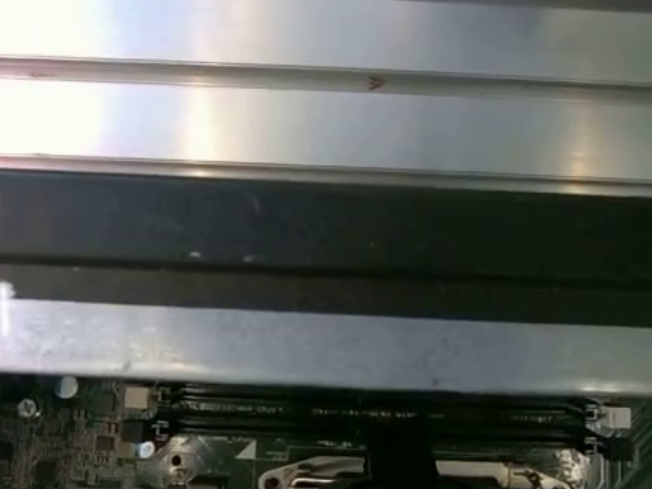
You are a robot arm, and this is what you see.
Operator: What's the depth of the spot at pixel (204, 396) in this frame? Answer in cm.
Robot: Around 19.8 cm.
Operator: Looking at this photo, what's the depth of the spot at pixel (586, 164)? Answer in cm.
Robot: Around 23.0 cm.
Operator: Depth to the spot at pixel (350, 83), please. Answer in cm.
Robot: Around 24.0 cm.
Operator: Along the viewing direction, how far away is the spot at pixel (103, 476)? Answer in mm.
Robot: Around 202 mm.
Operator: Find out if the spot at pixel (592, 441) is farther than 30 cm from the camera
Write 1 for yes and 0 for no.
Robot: 0
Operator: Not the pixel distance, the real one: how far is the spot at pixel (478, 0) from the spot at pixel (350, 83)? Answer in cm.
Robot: Around 6.2 cm.
